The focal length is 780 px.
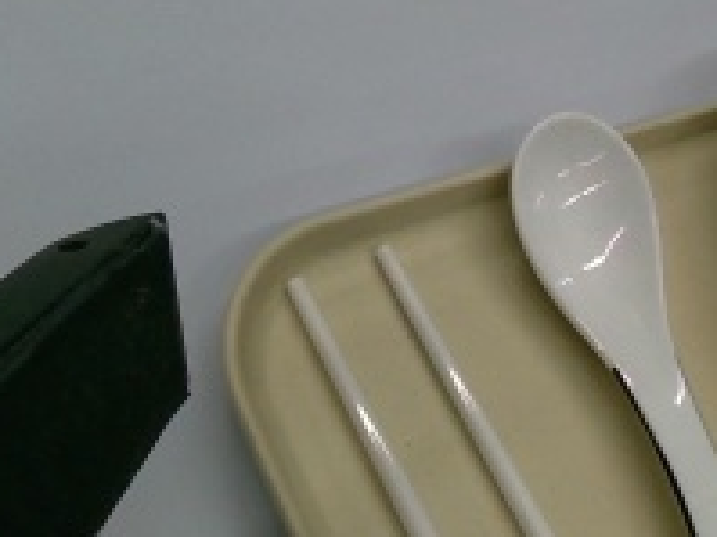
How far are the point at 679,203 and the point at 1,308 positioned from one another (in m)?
0.198

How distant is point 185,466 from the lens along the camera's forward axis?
16.4 cm

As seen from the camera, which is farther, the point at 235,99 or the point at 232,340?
the point at 235,99

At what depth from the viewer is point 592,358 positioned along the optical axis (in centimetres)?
19.0

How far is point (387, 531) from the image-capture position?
15.9cm

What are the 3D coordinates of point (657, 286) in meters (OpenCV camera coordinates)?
(0.076, 0.005, 0.190)

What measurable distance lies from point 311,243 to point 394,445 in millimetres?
49

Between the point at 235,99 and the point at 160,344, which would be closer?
the point at 160,344

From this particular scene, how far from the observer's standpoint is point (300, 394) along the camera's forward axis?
17.0 cm

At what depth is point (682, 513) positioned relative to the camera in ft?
0.536

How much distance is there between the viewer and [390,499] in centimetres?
16.3

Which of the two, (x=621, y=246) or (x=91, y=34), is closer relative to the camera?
(x=621, y=246)

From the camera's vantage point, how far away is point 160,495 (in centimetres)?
16.0

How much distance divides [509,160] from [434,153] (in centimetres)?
2.5

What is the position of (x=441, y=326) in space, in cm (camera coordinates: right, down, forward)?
(2.0, 1.4, 18.6)

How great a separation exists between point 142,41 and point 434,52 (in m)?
0.083

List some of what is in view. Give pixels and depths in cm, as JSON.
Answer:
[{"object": "spoon", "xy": [621, 300], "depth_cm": 18.7}]

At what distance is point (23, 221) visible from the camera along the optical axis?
0.184 metres
